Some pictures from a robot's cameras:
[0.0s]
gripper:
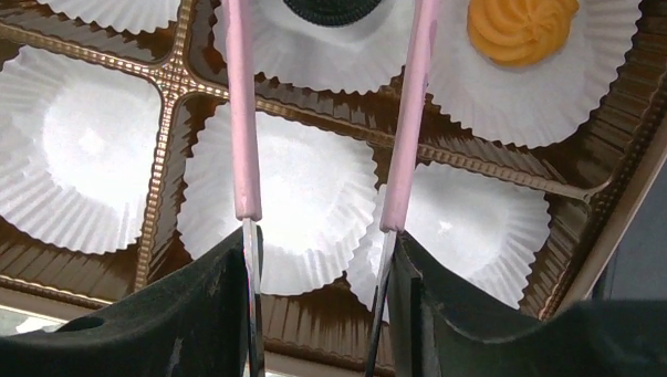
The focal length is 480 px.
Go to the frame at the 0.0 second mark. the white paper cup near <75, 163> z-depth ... 0.21 meters
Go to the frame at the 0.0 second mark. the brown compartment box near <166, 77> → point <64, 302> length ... 0.10 meters
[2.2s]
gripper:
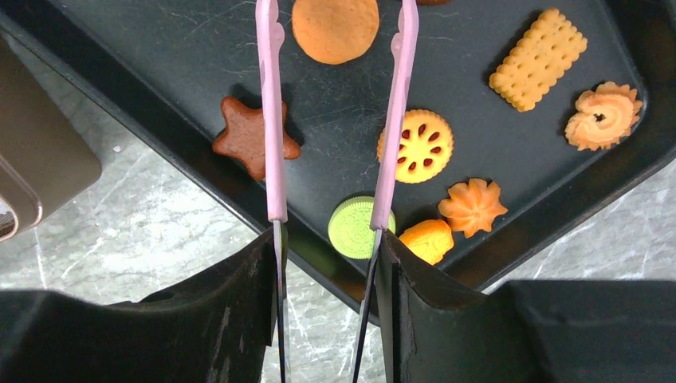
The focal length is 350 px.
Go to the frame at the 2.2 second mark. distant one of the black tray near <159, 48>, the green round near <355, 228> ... the green round
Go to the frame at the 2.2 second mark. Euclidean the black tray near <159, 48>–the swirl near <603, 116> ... 0.26 meters
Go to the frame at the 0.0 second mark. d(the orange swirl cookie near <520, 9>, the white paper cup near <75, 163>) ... 0.20 meters
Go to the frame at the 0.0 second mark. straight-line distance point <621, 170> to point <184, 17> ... 0.16 meters
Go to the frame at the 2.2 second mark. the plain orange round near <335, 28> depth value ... 0.17 meters
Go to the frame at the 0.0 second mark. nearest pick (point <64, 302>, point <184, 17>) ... point <184, 17>
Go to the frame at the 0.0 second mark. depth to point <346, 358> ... 0.20 meters
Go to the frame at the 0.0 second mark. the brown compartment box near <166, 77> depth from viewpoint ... 0.15 meters
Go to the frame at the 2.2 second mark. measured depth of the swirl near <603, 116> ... 0.21 meters
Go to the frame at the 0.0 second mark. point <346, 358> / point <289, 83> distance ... 0.11 meters
